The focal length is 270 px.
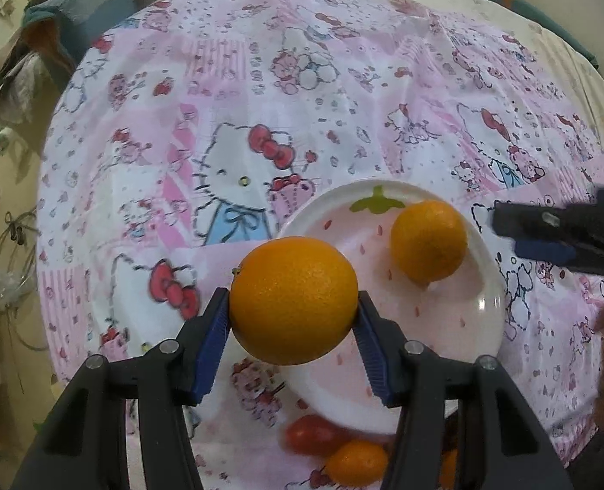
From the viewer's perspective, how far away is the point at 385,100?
0.281 m

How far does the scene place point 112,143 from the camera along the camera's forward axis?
20.9 centimetres

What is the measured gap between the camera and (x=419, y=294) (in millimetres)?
205

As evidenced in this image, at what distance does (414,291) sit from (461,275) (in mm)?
50

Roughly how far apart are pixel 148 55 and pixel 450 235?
1.321 feet

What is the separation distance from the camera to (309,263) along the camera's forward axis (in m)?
0.107

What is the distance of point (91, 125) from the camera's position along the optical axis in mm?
213

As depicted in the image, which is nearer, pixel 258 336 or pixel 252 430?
pixel 258 336

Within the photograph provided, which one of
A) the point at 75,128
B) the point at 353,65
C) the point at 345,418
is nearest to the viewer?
the point at 345,418

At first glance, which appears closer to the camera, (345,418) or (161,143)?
(345,418)

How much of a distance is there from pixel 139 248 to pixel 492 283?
290mm

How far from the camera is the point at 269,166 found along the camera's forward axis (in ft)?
0.763

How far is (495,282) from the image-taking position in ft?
0.610

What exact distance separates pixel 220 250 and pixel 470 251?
214 millimetres

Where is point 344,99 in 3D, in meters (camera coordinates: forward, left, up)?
(0.254, -0.047, 0.156)

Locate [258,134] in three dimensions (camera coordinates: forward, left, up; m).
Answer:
(0.245, 0.042, 0.109)

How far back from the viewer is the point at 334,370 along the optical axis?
0.174 m

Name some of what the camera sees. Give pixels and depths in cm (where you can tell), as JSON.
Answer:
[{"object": "pink cartoon-cat bedcover", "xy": [245, 102], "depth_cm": 26.2}, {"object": "plate", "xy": [454, 322], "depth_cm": 19.4}, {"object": "small orange", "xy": [358, 460]}, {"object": "red tomato", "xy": [314, 434], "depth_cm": 14.2}]
